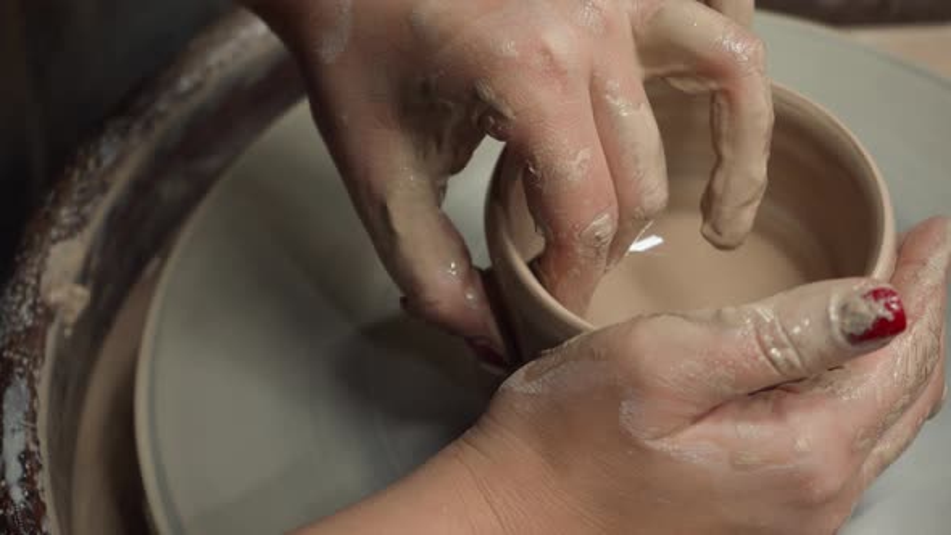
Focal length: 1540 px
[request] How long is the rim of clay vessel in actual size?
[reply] 11.5 centimeters
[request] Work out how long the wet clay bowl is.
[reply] 12.5 centimeters
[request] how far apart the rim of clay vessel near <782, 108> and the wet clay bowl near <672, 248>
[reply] 7.1 centimeters
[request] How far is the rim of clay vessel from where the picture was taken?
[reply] 46.3 centimeters
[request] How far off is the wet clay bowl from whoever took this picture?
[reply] 51.5 centimeters
